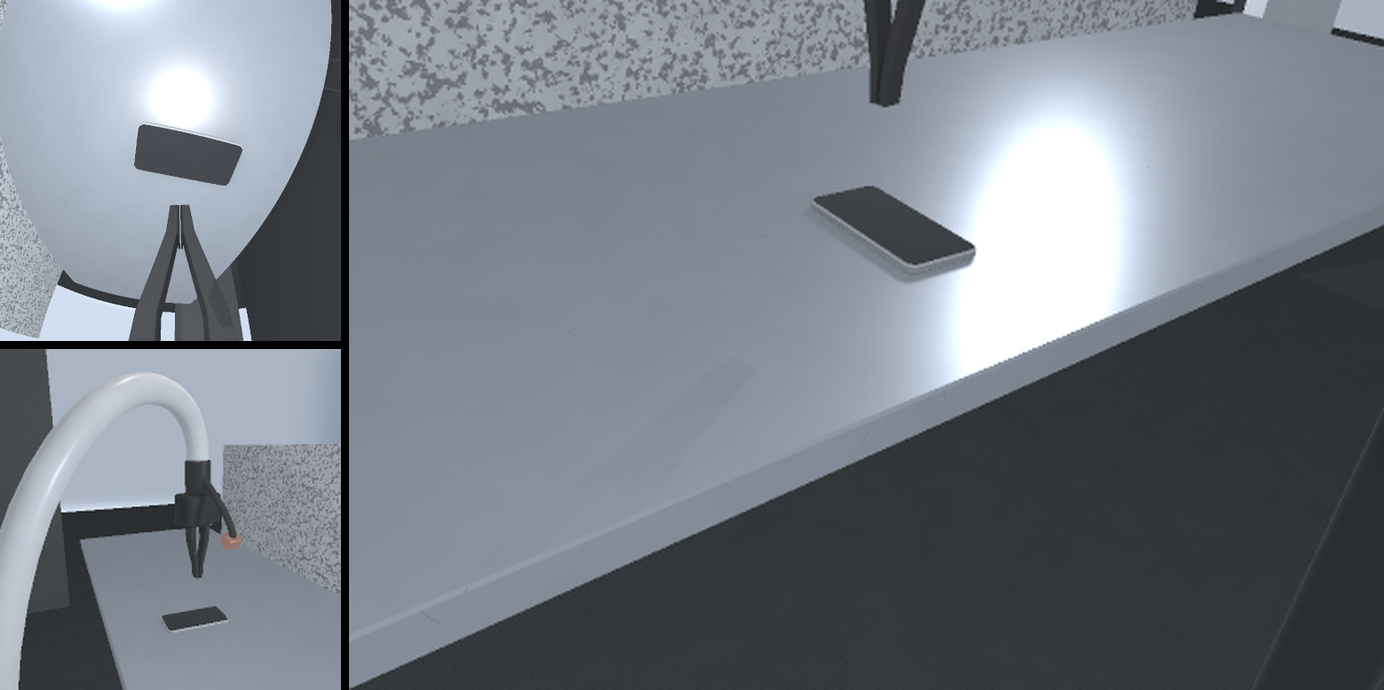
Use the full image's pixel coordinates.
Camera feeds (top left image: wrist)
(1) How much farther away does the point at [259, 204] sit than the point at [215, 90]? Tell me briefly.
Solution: That's about 87 millimeters.
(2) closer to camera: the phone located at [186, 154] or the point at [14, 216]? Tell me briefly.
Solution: Going with the phone located at [186, 154].
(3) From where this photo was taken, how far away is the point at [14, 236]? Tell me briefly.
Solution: I'd say 340 millimeters.
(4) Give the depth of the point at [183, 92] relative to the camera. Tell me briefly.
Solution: Roughly 182 millimeters.
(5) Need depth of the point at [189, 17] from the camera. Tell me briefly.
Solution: Estimated at 131 millimeters.
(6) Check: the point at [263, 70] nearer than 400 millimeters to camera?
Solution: Yes.
